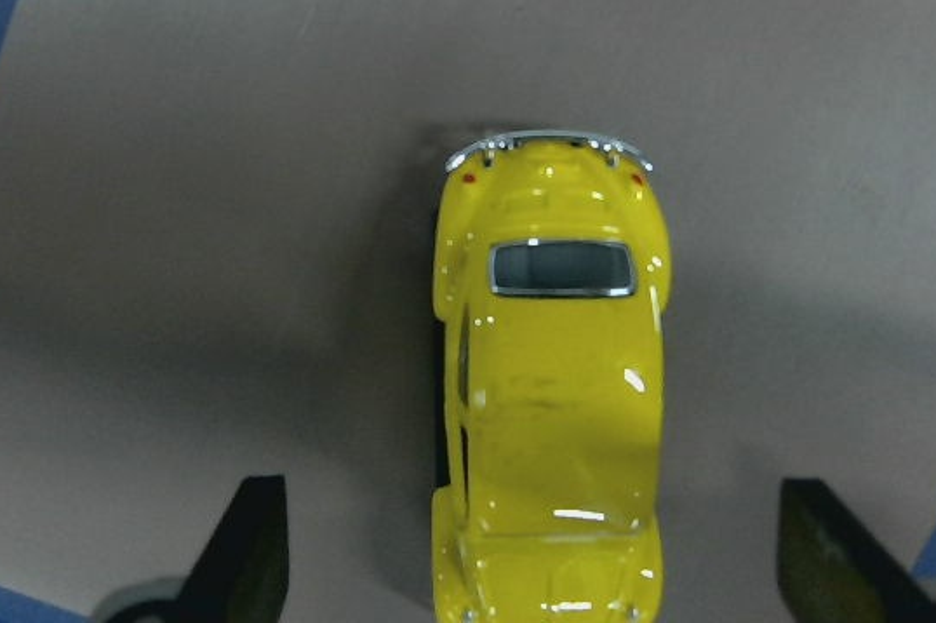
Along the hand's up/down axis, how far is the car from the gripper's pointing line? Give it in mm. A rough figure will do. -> up 52
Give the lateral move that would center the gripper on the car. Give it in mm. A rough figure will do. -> right 4
